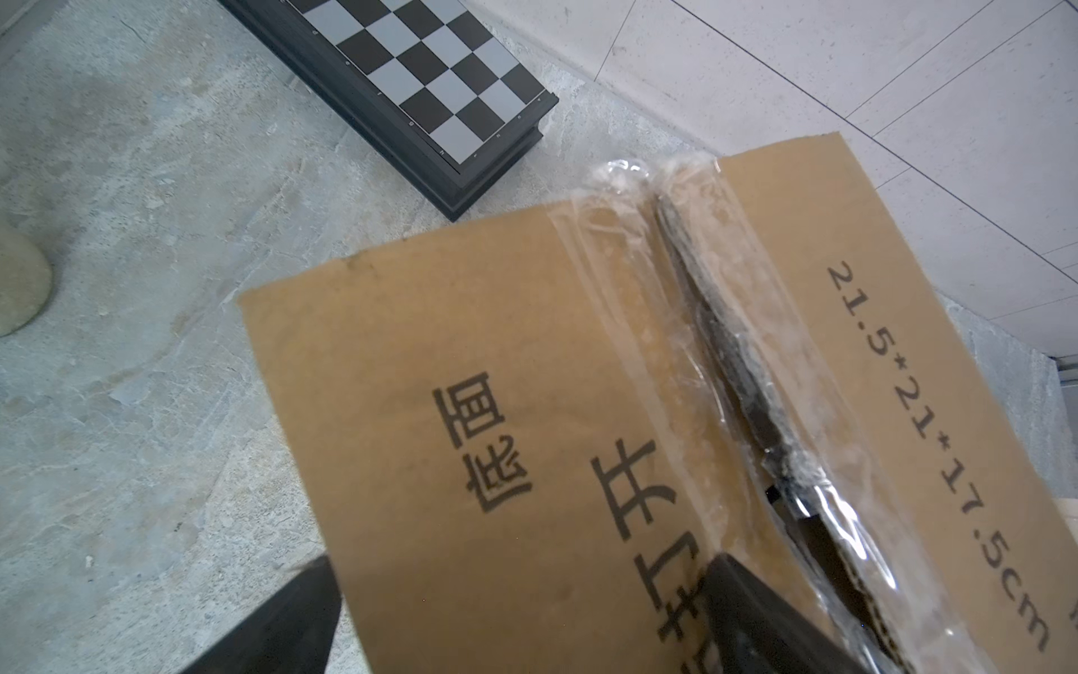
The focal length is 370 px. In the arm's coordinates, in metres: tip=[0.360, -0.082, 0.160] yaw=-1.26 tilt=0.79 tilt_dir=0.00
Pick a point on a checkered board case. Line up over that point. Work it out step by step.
Checkered board case: pixel (406, 64)
Where the gripper would land: (518, 576)
Gap right in the picture ≈ -0.045 m
Gap up in the picture ≈ 0.289 m
Picture right, in the arm's axes = (cos(yaw), sin(yaw)) = (cos(-1.26), sin(-1.26)) = (0.306, -0.952)
Picture up, in the arm's axes = (-sin(yaw), cos(yaw)) = (0.952, 0.306)
Move = gap right · picture right + gap up · picture up = -0.045 · (0.306, -0.952) + 0.289 · (0.952, 0.306) = (0.261, 0.131) m
Target = tip + move = (0.360, -0.082) + (0.261, 0.131) = (0.621, 0.049) m
Distance to move = √(0.261² + 0.131²) = 0.292 m
Lined up before the move (within 0.02 m)? 0.292 ≥ 0.02, so no
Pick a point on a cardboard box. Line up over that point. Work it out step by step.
Cardboard box: pixel (525, 455)
Where the gripper would land: (518, 576)
Gap right in the picture ≈ -0.005 m
Gap up in the picture ≈ 0.027 m
Picture right, in the arm's axes = (cos(yaw), sin(yaw)) = (cos(-1.26), sin(-1.26)) = (0.306, -0.952)
Picture up, in the arm's axes = (-sin(yaw), cos(yaw)) = (0.952, 0.306)
Move = gap right · picture right + gap up · picture up = -0.005 · (0.306, -0.952) + 0.027 · (0.952, 0.306) = (0.024, 0.013) m
Target = tip + move = (0.360, -0.082) + (0.024, 0.013) = (0.384, -0.069) m
Distance to move = √(0.024² + 0.013²) = 0.027 m
Lined up before the move (within 0.02 m)? 0.027 ≥ 0.02, so no
